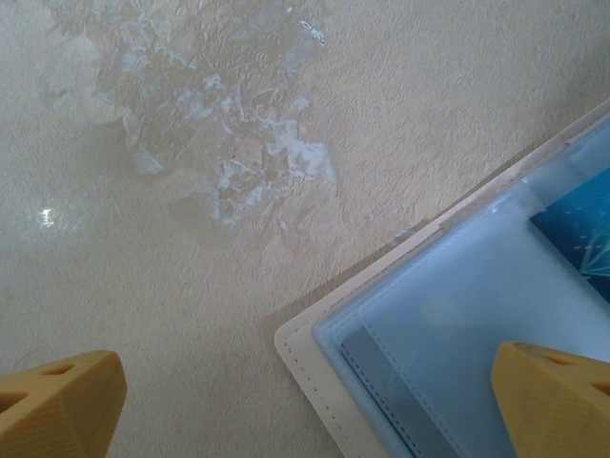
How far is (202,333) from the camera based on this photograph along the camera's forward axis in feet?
0.377

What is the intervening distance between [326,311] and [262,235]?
1.20 inches

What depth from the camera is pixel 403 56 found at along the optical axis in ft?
0.389

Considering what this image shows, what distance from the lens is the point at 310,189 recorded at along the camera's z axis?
117mm

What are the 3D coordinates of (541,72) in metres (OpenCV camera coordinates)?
(0.073, -0.047, 0.112)

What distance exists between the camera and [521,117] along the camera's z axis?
111mm

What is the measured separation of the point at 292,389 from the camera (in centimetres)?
10.9

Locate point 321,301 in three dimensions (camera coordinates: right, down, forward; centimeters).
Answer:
(0.6, 2.3, 11.1)

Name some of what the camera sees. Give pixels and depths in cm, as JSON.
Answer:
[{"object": "blue card", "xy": [581, 239], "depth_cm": 9.4}]

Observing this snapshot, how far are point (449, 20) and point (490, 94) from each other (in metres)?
0.028

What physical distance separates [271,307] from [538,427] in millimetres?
71

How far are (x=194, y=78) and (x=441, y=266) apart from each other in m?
0.101

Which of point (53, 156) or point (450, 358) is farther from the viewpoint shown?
point (53, 156)

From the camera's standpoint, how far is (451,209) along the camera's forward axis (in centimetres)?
11.0

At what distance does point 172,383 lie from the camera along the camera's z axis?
0.114 m

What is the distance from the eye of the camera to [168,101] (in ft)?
0.417
